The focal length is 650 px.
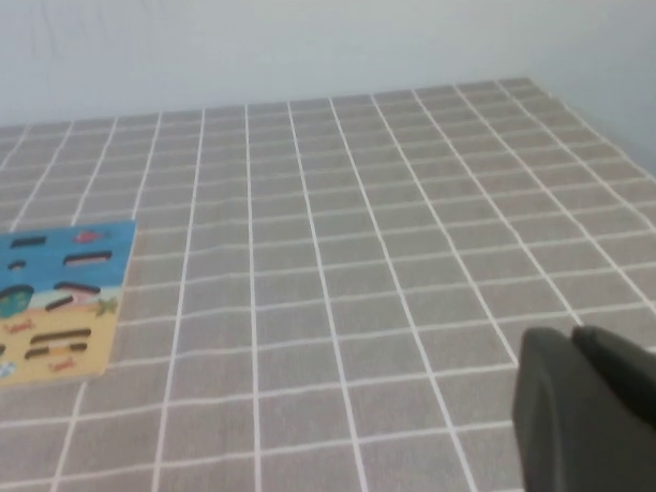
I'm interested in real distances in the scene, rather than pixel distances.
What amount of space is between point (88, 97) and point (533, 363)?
0.700 meters

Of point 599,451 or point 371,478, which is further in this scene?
point 371,478

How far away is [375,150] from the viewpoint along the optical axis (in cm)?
62.8

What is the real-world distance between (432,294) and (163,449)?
194mm

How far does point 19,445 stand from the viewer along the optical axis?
1.086 feet

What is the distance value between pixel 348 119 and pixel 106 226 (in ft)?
0.978

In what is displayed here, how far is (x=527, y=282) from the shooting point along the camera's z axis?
16.93 inches

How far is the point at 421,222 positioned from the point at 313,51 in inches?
12.15

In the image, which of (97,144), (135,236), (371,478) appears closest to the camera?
(371,478)

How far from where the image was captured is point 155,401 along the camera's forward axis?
35.2 centimetres

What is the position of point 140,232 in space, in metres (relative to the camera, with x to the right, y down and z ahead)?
(-0.150, -0.011, 0.517)

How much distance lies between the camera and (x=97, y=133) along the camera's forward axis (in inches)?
27.94

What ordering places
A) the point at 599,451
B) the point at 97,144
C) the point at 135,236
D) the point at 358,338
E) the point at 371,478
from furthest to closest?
the point at 97,144, the point at 135,236, the point at 358,338, the point at 371,478, the point at 599,451

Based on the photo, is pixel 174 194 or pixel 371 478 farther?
pixel 174 194

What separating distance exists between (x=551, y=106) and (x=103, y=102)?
19.23 inches

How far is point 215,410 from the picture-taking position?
345mm

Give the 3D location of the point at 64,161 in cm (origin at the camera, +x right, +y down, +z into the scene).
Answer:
(-26.2, -8.5, 64.6)

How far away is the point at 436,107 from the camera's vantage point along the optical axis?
721 mm

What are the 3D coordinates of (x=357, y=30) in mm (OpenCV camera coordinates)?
(32, -238, 720)

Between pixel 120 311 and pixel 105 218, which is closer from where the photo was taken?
pixel 120 311

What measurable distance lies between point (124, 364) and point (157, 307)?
56mm

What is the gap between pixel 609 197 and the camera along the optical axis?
524 mm

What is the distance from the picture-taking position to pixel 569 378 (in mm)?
93
